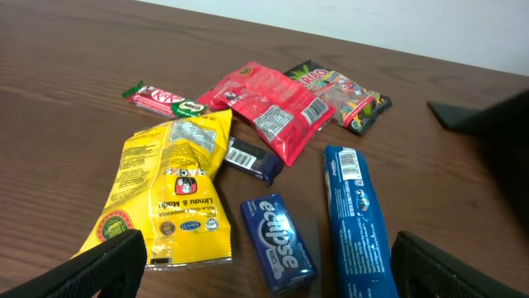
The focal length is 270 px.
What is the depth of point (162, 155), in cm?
23.1
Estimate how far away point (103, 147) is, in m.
0.285
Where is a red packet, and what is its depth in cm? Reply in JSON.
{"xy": [287, 112], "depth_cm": 31.2}
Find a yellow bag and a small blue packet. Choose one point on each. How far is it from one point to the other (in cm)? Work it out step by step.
Yellow bag: at (162, 202), depth ≈ 20.3 cm
Small blue packet: at (360, 243), depth ≈ 20.7 cm
Gap across the image ≈ 15.5 cm
Depth gap = 20.7 − 20.3 = 0.4 cm
Total distance = √(gap across the image² + depth gap²) = √(15.5² + 0.4²) = 15.5 cm
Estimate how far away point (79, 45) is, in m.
0.416
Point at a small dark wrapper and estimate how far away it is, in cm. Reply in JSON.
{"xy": [246, 157], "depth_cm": 28.0}
